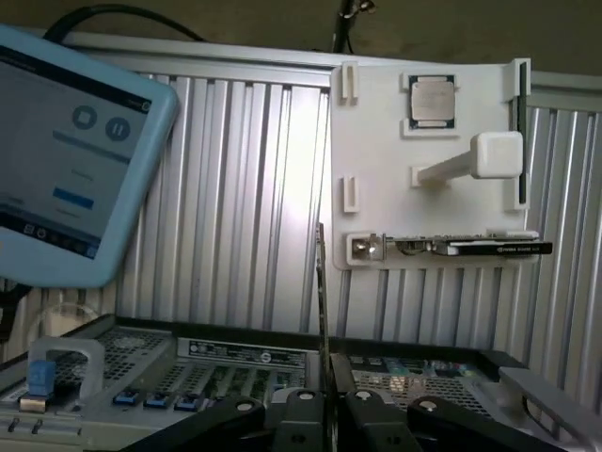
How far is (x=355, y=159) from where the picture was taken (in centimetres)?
37.7

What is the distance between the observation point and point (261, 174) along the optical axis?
1.270ft

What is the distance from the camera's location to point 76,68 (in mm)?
352

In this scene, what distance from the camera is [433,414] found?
9.6 centimetres

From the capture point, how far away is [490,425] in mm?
92

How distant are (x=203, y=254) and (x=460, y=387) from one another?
0.273 metres

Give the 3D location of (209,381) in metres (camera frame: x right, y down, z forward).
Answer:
(-0.081, 0.135, 0.328)

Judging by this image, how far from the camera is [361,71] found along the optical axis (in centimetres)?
37.4

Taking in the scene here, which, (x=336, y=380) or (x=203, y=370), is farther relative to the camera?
(x=203, y=370)

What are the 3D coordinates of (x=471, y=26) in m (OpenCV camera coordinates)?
(0.570, -0.676, 1.217)

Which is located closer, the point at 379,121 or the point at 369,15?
the point at 379,121

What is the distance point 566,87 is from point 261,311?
395 millimetres

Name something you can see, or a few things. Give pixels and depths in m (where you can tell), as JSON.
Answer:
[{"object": "matte white plastic holder", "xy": [376, 160], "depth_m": 0.375}, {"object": "square cpu chip", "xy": [432, 97], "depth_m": 0.363}, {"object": "glossy blue-edged tablet", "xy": [65, 151], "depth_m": 0.357}, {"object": "card", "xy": [469, 248], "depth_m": 0.307}, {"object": "pc case", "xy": [141, 363], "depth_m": 0.306}, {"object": "ram", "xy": [324, 310]}]

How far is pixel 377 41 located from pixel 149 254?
113.4 centimetres

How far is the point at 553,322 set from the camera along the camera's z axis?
389 mm

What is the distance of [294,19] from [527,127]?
1.064 metres

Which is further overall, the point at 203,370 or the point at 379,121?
the point at 379,121

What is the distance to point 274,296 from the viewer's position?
0.387m
